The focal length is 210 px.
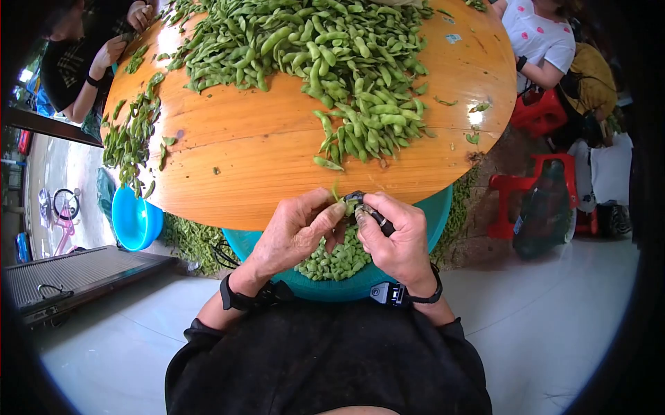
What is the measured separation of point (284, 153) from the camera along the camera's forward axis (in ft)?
0.95

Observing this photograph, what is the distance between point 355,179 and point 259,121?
0.16m

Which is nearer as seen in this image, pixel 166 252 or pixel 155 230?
pixel 155 230

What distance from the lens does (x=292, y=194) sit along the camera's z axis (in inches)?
11.48

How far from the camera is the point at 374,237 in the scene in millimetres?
216

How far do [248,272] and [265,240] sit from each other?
0.154ft

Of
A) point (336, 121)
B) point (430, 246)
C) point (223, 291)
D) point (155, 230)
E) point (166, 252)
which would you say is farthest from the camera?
point (166, 252)

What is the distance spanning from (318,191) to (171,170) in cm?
25.3

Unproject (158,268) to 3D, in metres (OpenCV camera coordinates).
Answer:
(-1.032, 0.463, 0.993)

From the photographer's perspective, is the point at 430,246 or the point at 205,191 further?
the point at 430,246

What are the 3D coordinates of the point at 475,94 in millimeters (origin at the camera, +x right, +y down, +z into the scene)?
(286, -188, 282)

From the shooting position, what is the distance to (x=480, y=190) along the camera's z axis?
3.469ft

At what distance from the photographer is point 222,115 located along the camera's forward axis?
0.29m

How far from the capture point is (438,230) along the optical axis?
32.3 centimetres

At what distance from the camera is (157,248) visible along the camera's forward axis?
1.01 m

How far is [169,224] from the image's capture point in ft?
3.25

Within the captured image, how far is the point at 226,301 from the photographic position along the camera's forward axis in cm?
23.4

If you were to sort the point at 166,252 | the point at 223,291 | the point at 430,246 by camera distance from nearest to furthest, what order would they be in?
the point at 223,291
the point at 430,246
the point at 166,252

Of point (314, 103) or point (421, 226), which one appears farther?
point (314, 103)

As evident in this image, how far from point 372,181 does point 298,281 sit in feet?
0.67

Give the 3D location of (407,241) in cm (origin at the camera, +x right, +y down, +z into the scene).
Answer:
(8.8, 4.7, 20.2)

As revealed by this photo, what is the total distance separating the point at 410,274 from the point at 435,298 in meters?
0.09

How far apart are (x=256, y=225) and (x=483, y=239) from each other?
1.39 m
